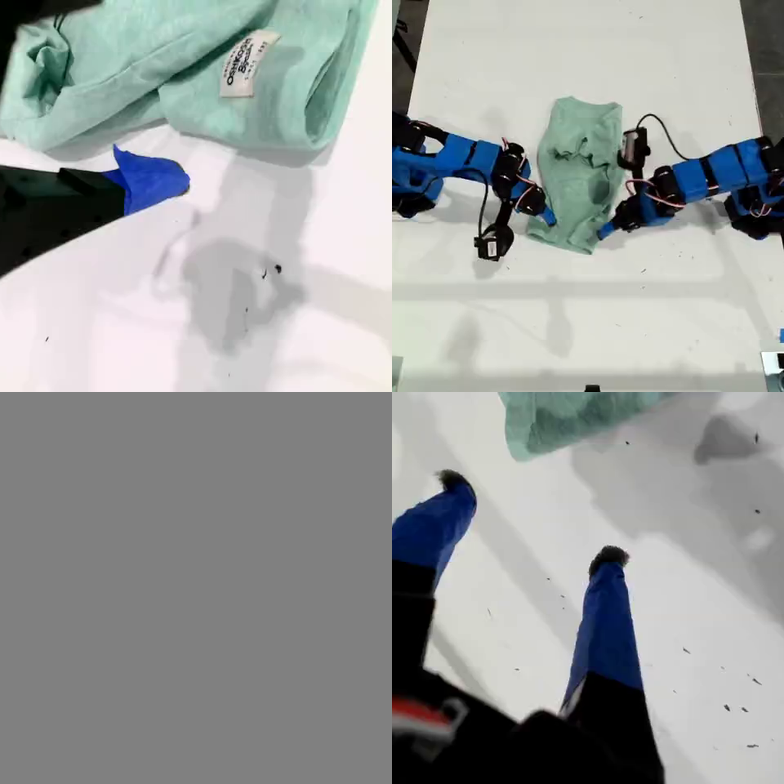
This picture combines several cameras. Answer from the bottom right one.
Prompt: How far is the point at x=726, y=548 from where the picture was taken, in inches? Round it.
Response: approx. 7 inches

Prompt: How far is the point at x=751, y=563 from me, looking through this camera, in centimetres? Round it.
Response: approx. 18 centimetres

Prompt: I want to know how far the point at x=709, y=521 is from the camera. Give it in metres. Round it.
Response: approx. 0.18 metres

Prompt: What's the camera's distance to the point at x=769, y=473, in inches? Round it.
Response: approx. 6 inches

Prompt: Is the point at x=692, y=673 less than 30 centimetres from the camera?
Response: yes

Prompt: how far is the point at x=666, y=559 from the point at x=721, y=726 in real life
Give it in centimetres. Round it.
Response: approx. 12 centimetres

